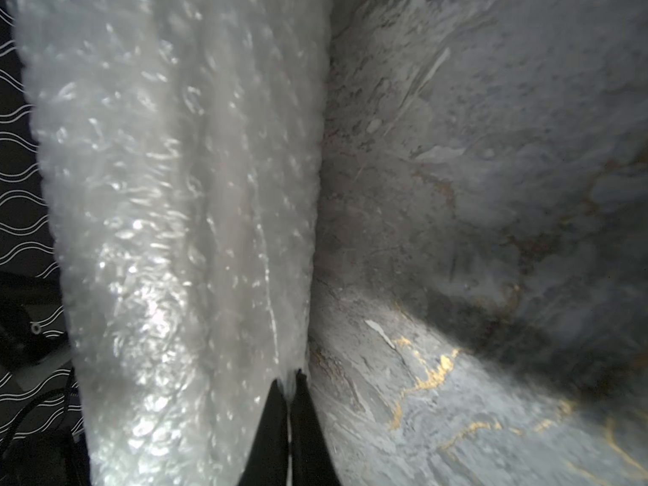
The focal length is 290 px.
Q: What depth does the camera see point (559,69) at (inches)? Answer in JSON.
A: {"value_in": 3.1}
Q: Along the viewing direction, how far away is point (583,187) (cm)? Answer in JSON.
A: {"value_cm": 8.1}
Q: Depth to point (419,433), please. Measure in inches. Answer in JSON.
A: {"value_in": 4.8}
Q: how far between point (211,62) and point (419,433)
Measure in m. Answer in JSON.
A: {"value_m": 0.143}
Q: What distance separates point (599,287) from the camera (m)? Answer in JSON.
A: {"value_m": 0.083}
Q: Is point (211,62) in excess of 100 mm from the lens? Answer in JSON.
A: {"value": false}
